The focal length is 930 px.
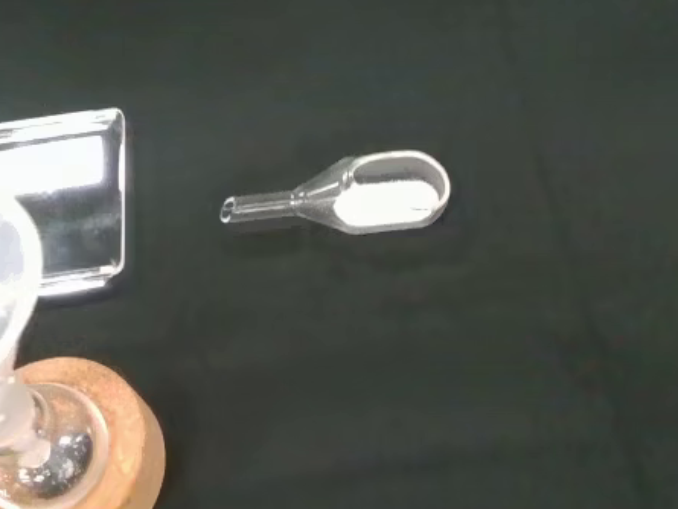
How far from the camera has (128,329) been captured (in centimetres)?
42.9

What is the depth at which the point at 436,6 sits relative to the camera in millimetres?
497

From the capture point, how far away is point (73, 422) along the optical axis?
0.365 metres

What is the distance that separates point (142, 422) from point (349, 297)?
106 mm

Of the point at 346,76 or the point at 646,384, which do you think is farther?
the point at 346,76

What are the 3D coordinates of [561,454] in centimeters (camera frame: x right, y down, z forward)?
(9.0, 8.1, 38.1)

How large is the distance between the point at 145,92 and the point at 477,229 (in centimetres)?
19.4

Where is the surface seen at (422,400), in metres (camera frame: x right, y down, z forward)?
(0.035, 0.061, 0.395)

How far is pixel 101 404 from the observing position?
1.242 ft

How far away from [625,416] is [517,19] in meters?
0.217

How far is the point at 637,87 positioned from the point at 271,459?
25.1cm

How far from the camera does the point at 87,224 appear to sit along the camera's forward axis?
457mm

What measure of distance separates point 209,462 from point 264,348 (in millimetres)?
54

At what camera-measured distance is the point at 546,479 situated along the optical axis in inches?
14.87

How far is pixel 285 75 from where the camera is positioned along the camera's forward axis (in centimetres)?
48.6

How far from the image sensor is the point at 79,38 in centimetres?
51.7

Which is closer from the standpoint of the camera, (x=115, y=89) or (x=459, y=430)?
(x=459, y=430)

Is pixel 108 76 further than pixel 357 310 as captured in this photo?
Yes

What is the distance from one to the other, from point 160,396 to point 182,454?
0.094 ft

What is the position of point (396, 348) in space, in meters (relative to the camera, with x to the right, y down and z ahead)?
(0.025, 0.041, 0.406)

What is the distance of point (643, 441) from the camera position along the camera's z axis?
0.380 m
